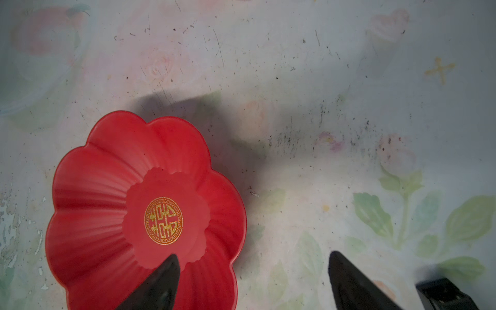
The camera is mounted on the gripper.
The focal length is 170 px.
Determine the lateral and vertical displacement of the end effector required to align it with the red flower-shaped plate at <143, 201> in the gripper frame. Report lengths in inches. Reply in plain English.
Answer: To center the red flower-shaped plate at <143, 201> on the tool axis, the gripper moves 5.6 inches to the left and 2.5 inches down.
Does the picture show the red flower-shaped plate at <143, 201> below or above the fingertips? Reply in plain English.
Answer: In the picture, the red flower-shaped plate at <143, 201> is above the fingertips.
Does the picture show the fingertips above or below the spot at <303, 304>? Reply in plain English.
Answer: The fingertips appear above the spot at <303, 304> in the picture.
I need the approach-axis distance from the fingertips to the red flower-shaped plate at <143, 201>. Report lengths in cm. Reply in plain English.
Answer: Only counting the approach direction, the red flower-shaped plate at <143, 201> is forward of the fingertip plane by 12.1 centimeters.
